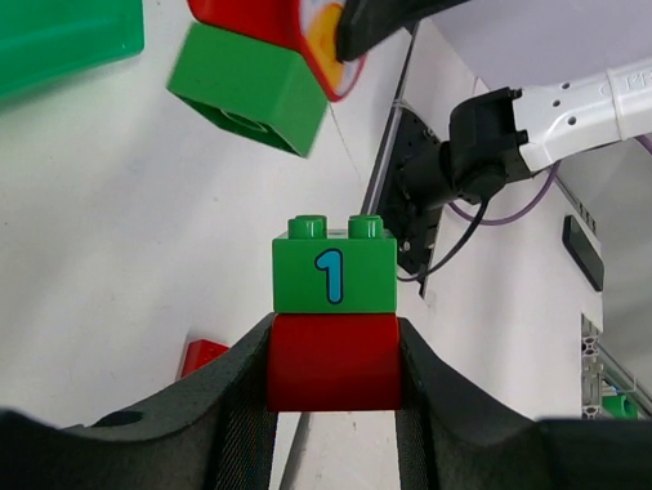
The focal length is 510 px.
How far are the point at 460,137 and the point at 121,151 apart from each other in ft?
0.944

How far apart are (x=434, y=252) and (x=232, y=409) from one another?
20.61 inches

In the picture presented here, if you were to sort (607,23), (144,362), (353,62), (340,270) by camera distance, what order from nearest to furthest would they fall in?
(340,270), (353,62), (144,362), (607,23)

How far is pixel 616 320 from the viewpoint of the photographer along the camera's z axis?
1.302m

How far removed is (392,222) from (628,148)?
2.061ft

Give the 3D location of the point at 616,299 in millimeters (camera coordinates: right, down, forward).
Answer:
(745, 140, 1236)

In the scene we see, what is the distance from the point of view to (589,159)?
0.926 meters

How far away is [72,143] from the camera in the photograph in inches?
13.15

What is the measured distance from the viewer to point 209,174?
1.308 feet

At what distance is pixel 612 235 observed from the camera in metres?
1.071

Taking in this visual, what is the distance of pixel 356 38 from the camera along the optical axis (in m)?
0.144

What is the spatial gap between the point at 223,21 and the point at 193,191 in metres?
0.266

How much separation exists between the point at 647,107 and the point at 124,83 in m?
0.395

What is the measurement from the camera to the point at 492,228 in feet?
2.306

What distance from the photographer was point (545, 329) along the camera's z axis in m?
0.738

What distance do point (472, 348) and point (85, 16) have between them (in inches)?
19.64

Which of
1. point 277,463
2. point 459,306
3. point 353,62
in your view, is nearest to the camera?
point 353,62

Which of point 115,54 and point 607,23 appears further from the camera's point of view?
point 607,23

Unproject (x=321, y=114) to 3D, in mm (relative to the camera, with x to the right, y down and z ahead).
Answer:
(-1, -38, 149)

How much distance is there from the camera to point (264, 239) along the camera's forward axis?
418 mm

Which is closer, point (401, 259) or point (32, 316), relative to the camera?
point (32, 316)

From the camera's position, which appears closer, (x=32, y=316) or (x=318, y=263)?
(x=318, y=263)

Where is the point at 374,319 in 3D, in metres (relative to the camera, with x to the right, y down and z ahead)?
(0.012, 0.018, 0.122)
